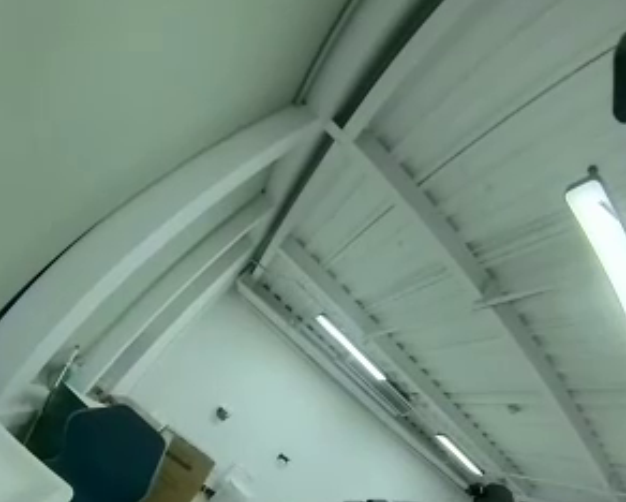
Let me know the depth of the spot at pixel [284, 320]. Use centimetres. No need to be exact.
429 centimetres.

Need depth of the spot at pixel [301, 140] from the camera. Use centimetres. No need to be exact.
199 centimetres.

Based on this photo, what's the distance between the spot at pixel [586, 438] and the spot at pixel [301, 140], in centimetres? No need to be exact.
346 centimetres.

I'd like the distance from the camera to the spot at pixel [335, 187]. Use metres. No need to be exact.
2.62 metres.

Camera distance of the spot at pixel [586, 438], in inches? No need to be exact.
78 inches.

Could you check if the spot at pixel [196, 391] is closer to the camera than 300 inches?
Yes.

